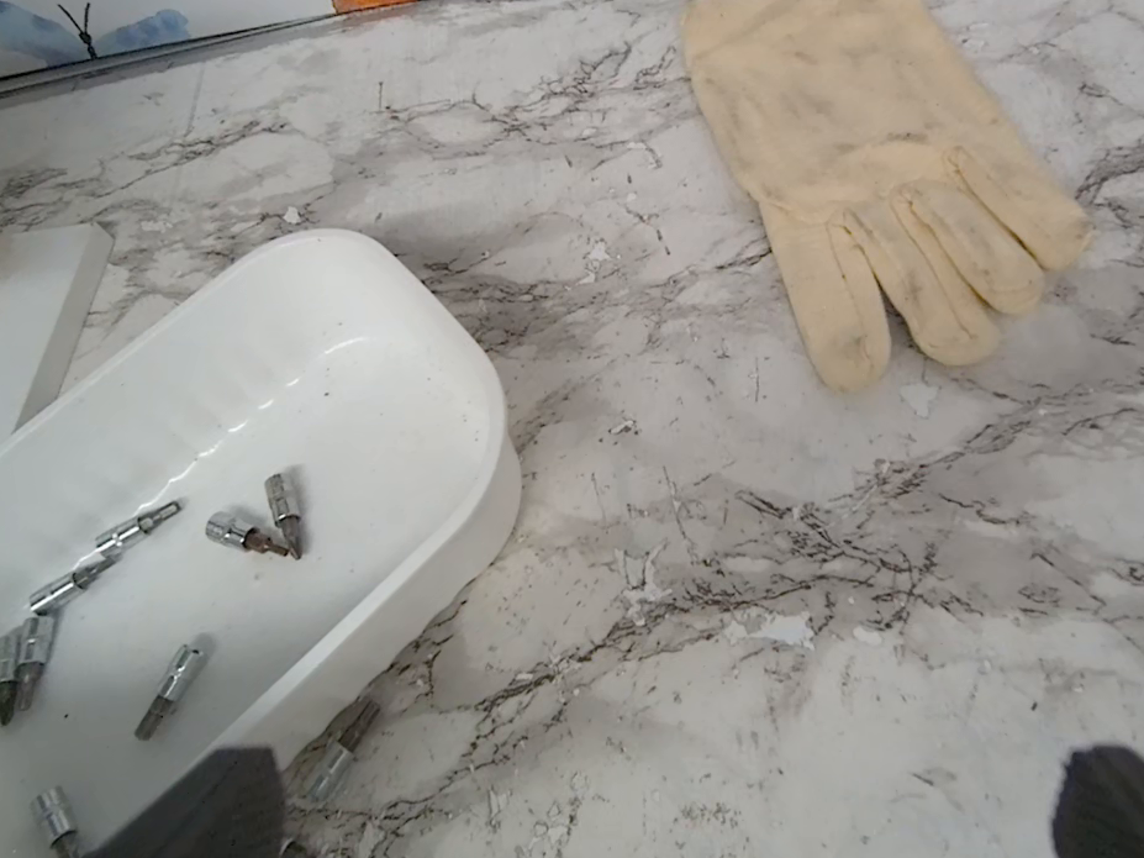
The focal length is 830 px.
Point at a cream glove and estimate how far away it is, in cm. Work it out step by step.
Pixel: (876, 153)
Endpoints: (761, 213), (1000, 108)
Apparent size = √((1000 - 761)² + (213 - 108)²) = 261 px
Real size ≈ 12.8 cm
Distance = focal length · real size / apparent size = 830 · 12.8 / 261 = 40.7 cm
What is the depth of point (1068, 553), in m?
0.308
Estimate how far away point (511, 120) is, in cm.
47.1
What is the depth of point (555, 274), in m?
0.410
